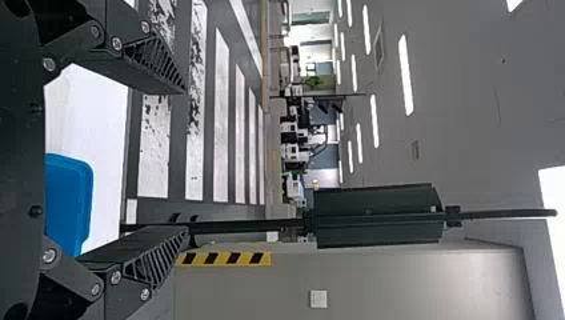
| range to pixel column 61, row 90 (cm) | 49.7 |
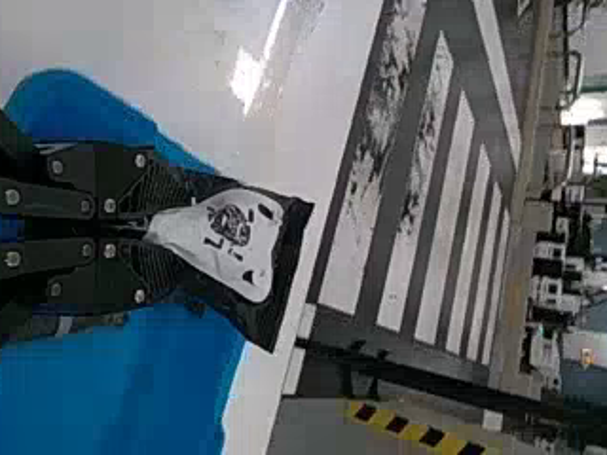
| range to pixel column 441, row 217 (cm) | 346.1 |
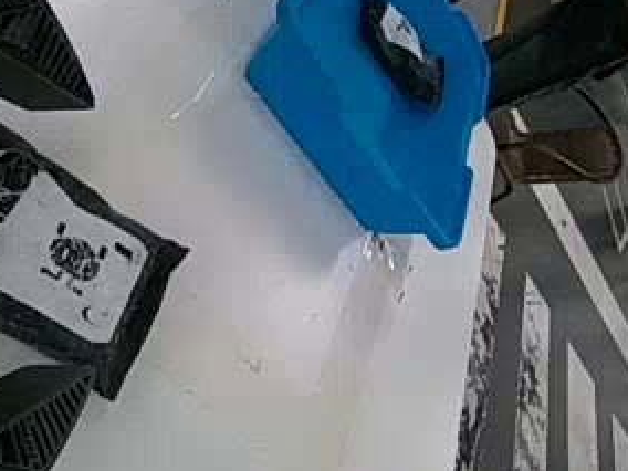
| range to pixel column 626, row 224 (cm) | 679.6 |
